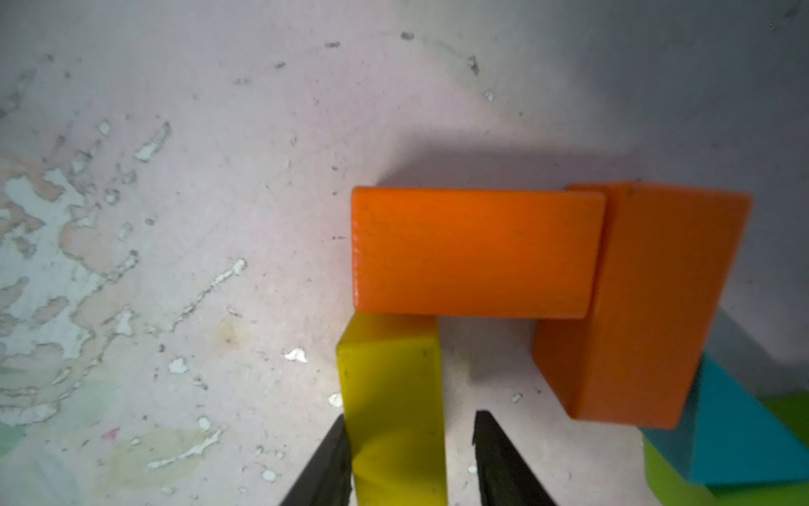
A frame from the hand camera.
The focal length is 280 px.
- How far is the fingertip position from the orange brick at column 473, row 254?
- Around 5.9 cm to the orange brick at column 473, row 254.
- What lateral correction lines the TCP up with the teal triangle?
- My estimate is 9.0 cm to the right.
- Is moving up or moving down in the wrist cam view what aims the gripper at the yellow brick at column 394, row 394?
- Up in the wrist-cam view.
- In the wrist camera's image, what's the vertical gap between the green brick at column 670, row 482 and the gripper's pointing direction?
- Estimate: 2.4 cm down.
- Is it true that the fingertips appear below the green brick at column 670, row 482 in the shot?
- No.
